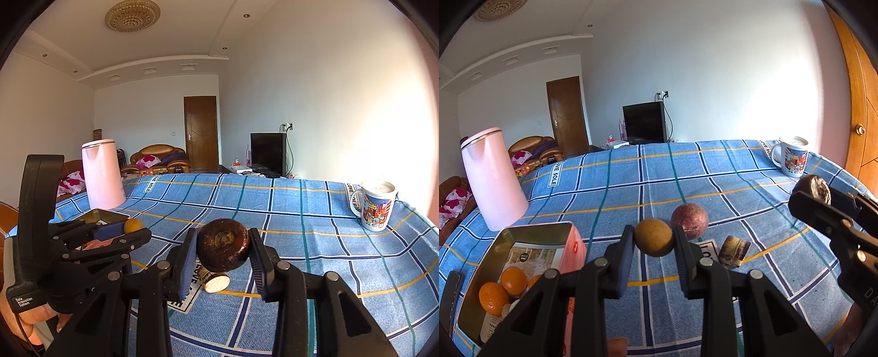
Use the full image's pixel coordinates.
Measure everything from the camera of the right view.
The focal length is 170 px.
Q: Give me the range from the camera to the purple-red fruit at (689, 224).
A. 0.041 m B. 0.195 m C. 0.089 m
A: B.
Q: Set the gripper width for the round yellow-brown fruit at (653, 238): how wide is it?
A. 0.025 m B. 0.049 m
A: A.
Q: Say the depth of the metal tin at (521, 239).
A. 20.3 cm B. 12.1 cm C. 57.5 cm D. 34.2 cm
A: A.
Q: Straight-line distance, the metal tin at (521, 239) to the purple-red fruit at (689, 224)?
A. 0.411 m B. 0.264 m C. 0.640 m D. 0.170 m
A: B.
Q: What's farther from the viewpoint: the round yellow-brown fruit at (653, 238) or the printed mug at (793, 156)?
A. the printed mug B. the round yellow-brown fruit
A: A.
